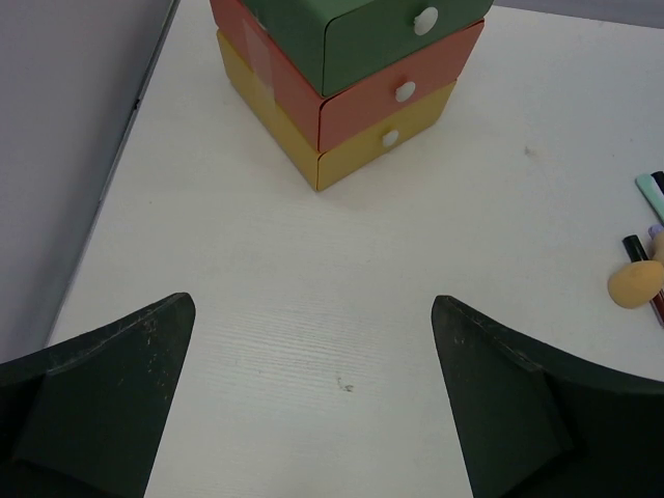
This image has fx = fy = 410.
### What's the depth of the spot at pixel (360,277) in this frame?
416 millimetres.

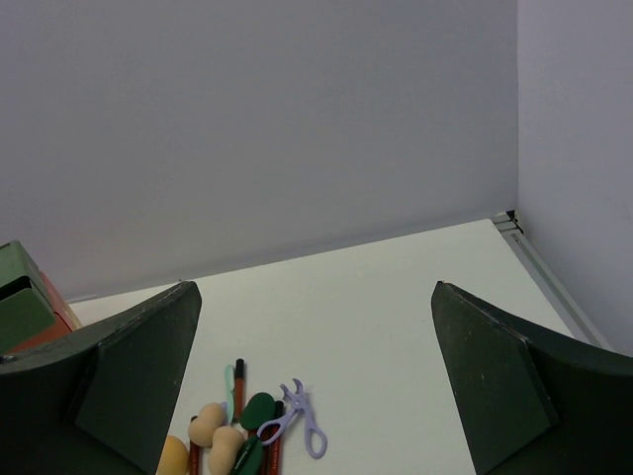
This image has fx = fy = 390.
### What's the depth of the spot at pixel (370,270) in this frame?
712 millimetres.

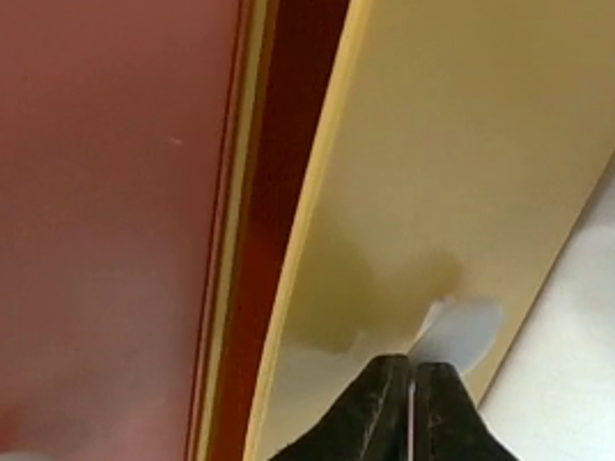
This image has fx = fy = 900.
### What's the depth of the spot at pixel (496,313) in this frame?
163 millimetres.

